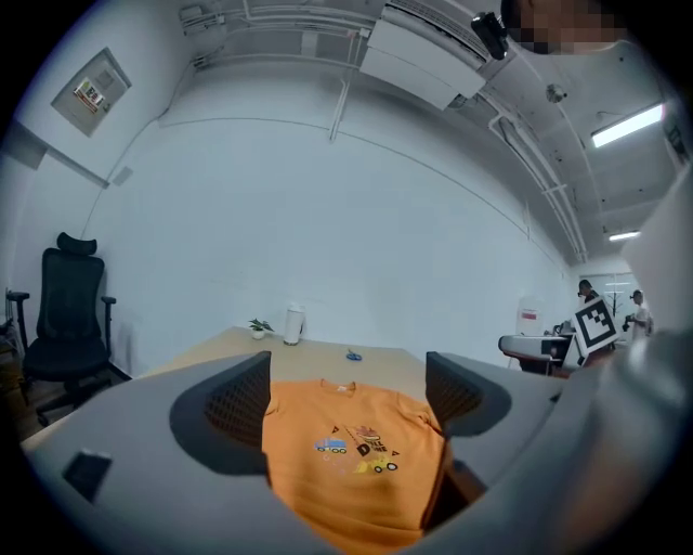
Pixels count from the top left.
Input: Check: point [222, 266] nearer than 200 cm to camera?
(A) Yes
(B) No
Output: A
Input: Would you say point [232, 235] or point [280, 364] is farther from the camera?
(A) point [280, 364]
(B) point [232, 235]
Output: B
Input: closest to cam between point [253, 383] and point [404, 409]?
(A) point [253, 383]
(B) point [404, 409]
Output: A
Input: How much distance separates the camera from point [455, 256]?
(A) 155.4 cm
(B) 109.8 cm
(C) 220.1 cm
Output: B
Input: Estimate the camera's range to point [322, 411].
(A) 102.3 cm
(B) 30.8 cm
(C) 56.2 cm
Output: B
Input: Between point [253, 383] and point [322, 411], what's the distance?
(A) 22.8 cm
(B) 15.5 cm
(C) 33.6 cm
(D) 49.5 cm
Output: C
